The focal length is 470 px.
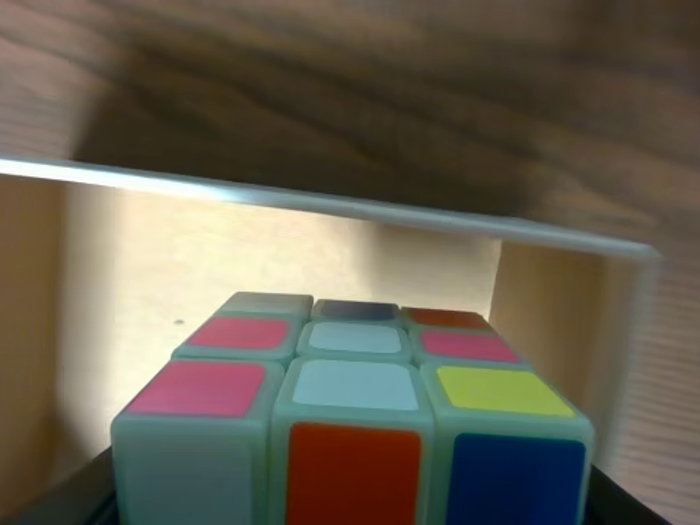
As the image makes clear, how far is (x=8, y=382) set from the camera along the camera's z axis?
168mm

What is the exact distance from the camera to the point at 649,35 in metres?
0.17

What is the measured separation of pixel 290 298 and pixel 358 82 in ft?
0.34

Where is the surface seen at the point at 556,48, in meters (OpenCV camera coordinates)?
(0.076, -0.078, 0.173)

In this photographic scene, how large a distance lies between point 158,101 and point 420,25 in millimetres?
107

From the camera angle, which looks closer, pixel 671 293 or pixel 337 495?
pixel 337 495

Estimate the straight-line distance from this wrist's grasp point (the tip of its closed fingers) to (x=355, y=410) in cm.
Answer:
3.9

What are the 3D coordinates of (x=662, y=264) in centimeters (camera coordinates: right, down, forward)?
(11.9, 0.1, 18.0)

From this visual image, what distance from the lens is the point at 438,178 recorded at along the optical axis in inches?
7.20

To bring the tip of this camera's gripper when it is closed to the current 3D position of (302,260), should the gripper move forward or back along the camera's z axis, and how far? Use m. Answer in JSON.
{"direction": "forward", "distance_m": 0.095}

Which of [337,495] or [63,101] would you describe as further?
[63,101]

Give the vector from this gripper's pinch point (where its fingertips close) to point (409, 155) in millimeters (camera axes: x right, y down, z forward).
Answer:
(24, -76, 88)

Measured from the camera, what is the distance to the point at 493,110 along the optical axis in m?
0.18

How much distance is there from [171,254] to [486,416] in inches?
6.51

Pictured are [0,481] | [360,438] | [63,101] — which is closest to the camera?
[360,438]

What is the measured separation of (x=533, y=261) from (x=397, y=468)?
0.11m

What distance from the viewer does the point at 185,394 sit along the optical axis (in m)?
0.06

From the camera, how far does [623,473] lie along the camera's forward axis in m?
0.19

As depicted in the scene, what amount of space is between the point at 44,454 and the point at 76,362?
39 mm

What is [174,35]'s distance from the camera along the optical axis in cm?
18.4

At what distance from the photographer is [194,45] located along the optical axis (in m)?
0.18

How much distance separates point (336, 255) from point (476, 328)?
0.10 meters

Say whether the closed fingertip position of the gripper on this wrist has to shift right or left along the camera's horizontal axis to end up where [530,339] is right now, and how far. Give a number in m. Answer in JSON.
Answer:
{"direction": "right", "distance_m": 0.058}

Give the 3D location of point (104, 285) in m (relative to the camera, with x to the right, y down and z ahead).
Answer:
(-0.105, 0.010, 0.199)

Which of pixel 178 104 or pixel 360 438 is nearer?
pixel 360 438

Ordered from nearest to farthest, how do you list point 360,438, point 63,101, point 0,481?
1. point 360,438
2. point 0,481
3. point 63,101

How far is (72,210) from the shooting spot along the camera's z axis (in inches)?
7.69
